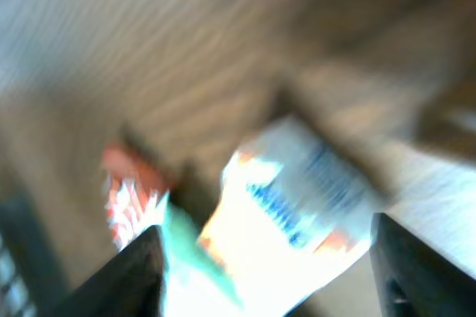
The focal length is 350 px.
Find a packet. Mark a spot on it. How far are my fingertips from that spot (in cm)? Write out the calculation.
Where the fingertips would meet: pixel (259, 249), depth ≈ 9.5 cm
Packet: pixel (286, 235), depth ≈ 11.2 cm
Forward = object depth - fingertip depth = 11.2 - 9.5 = 1.7 cm
Right of the fingertips ≈ 0.9 cm
Down from the fingertips ≈ 0.2 cm
Total distance = sqrt(forward^2 + right^2 + down^2) = sqrt(1.7^2 + 0.9^2 + 0.2^2) = 1.9 cm
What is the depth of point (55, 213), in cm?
39.4
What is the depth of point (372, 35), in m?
0.11
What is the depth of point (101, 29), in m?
0.21
